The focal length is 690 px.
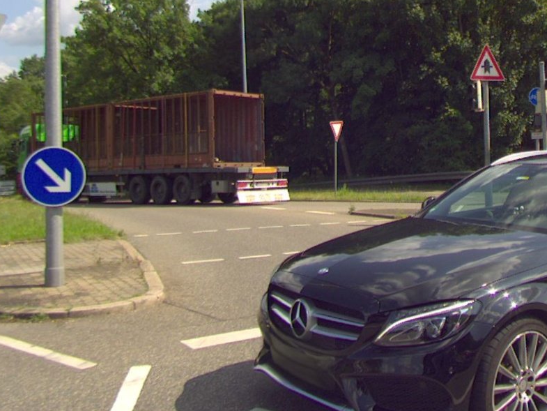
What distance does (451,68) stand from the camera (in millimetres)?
29427

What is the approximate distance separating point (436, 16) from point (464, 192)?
2502 cm

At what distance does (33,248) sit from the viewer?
11.7m

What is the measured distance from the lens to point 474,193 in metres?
5.16

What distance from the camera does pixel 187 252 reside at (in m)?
10.5

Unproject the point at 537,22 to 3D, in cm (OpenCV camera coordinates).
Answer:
(1144, -760, 2828)

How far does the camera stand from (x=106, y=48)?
116 feet

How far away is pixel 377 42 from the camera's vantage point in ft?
99.0

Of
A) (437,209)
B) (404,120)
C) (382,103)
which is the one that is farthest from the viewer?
(382,103)

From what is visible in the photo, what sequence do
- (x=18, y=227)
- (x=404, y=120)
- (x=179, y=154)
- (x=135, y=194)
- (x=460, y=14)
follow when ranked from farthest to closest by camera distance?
1. (x=404, y=120)
2. (x=460, y=14)
3. (x=135, y=194)
4. (x=179, y=154)
5. (x=18, y=227)

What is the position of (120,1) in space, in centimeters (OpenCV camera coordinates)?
(-757, -994, 3574)

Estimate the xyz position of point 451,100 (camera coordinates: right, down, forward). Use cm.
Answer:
(783, -438, 2941)

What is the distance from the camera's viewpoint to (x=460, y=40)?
98.4 ft

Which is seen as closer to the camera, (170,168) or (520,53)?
(170,168)

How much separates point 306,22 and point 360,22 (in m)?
2.46

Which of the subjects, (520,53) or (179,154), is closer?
(179,154)

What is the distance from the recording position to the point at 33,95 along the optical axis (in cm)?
6425

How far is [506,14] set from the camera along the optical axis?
97.9ft

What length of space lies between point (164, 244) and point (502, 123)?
2063 cm

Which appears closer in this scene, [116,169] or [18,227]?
[18,227]

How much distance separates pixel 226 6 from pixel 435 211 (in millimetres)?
31867

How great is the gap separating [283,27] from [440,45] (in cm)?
1295

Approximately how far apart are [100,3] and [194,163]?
16616 millimetres
